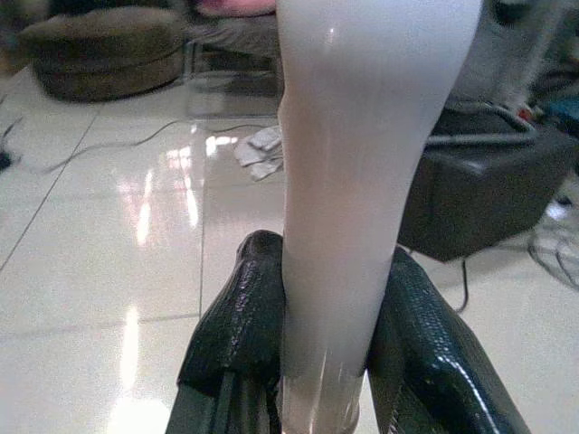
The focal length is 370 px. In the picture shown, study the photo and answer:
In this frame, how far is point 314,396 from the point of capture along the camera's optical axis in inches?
3.24

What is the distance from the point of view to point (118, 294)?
880 mm

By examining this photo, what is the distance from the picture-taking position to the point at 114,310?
0.848 m

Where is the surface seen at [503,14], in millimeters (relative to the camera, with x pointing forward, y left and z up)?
(733, -422, 404)

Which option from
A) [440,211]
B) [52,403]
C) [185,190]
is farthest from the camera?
[185,190]

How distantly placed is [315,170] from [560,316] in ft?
3.328

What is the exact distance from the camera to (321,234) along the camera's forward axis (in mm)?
61

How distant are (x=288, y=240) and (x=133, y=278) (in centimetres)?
94.8

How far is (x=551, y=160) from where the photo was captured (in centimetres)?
88.0

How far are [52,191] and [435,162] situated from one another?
115.1 cm

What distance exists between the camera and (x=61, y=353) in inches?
30.27

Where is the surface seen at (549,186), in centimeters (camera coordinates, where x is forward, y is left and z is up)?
(94.5, -66.3, 7.8)

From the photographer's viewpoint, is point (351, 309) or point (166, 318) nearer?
point (351, 309)

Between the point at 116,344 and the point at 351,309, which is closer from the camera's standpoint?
the point at 351,309

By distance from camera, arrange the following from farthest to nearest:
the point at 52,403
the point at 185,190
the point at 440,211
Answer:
the point at 185,190 → the point at 440,211 → the point at 52,403

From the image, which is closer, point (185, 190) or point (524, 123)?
point (524, 123)

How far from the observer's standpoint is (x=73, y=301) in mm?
861

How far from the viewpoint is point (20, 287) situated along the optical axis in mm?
885

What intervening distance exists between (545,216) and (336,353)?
1.234 m

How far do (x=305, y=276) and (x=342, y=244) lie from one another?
10 mm

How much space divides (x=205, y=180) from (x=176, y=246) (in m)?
0.311

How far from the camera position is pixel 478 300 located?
0.860 meters

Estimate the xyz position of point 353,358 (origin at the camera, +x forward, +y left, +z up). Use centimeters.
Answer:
(7.6, -1.2, -2.9)
